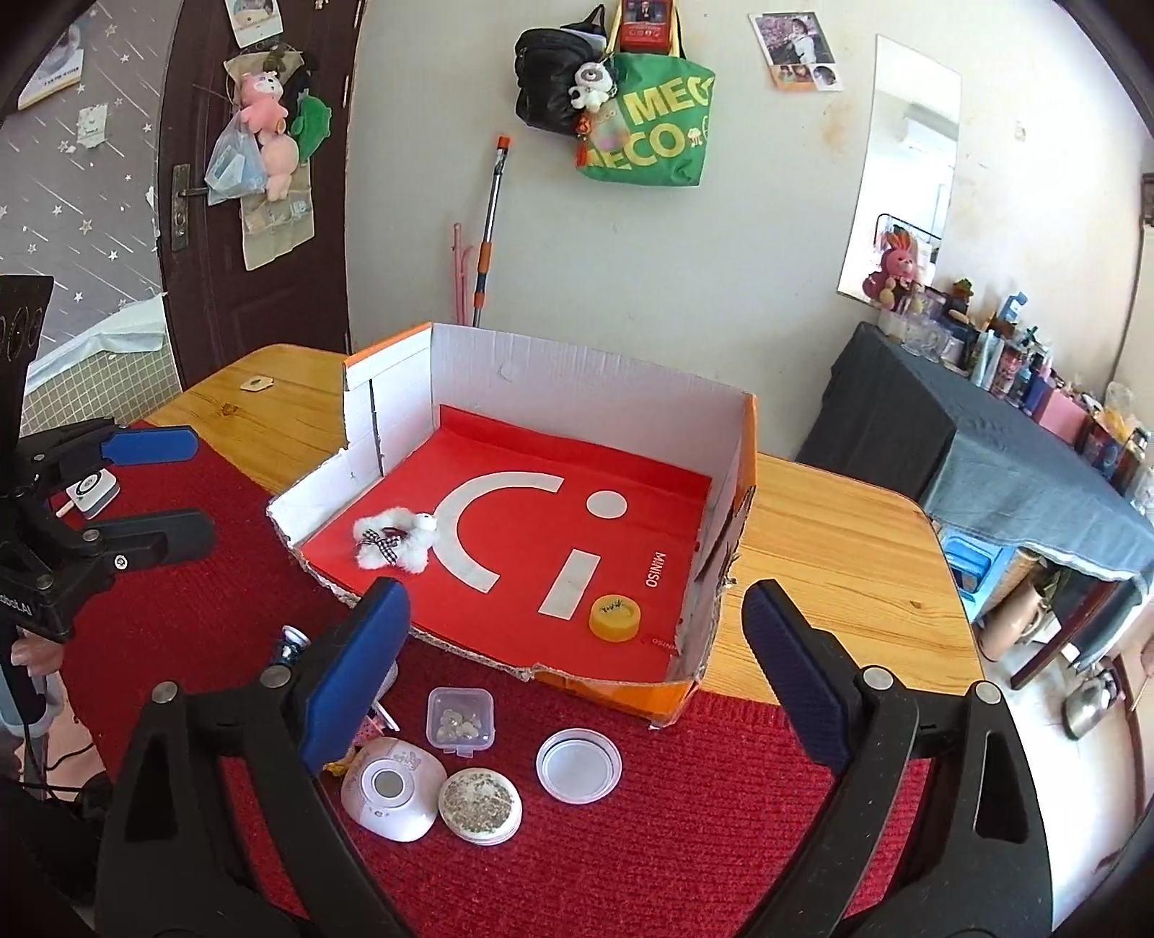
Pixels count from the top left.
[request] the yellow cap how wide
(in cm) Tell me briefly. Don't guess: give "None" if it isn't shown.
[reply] The real-world width of the yellow cap is close to 2.9 cm.
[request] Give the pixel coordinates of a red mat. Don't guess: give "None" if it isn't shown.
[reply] column 686, row 830
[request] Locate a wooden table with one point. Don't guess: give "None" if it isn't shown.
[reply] column 852, row 549
